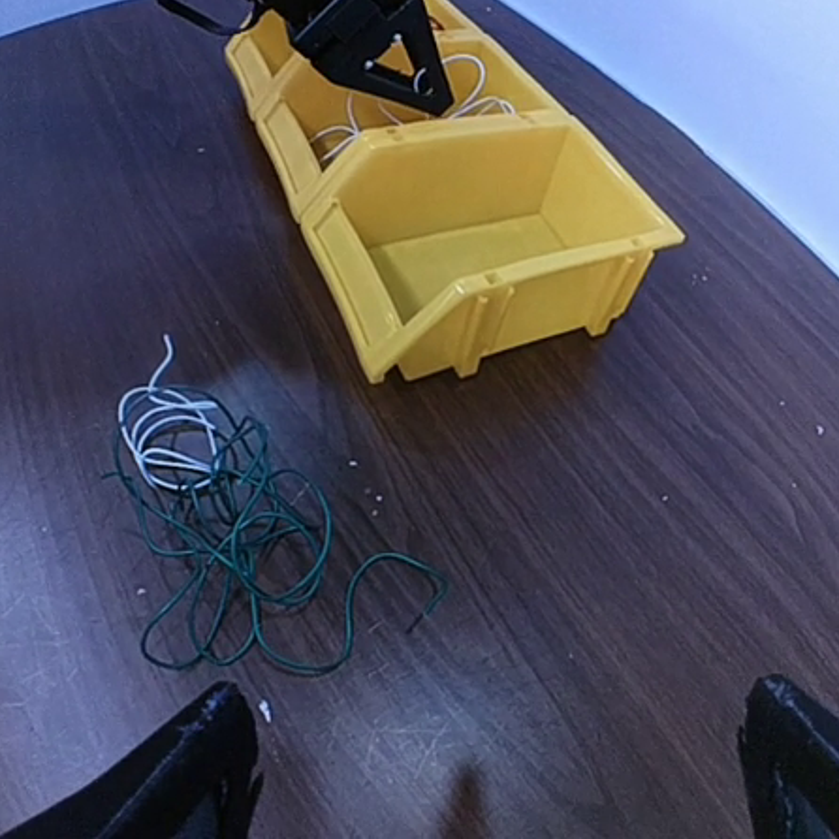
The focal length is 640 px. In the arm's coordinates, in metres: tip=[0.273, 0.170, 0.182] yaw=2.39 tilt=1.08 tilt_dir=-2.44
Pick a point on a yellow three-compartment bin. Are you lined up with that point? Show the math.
Yellow three-compartment bin: pixel (471, 237)
Where the gripper would land if lowered vertically: (408, 772)
Error right in the image: about 0.019 m
Error up in the image: about 0.312 m
Image right, in the arm's axes = (cos(yaw), sin(yaw)) = (cos(2.39), sin(2.39)) = (-0.731, 0.683)
Image up, in the arm's axes = (-sin(yaw), cos(yaw)) = (-0.683, -0.731)
Move = error right * image right + error up * image up = 0.019 * (-0.731, 0.683) + 0.312 * (-0.683, -0.731) = (-0.227, -0.215) m
New position = tip + move = (0.273, 0.170) + (-0.227, -0.215) = (0.046, -0.045) m
Length of the move = sqrt((-0.227)^2 + (-0.215)^2) = 0.313 m
Lined up (within 0.02 m)? 0.313 >= 0.02, so no
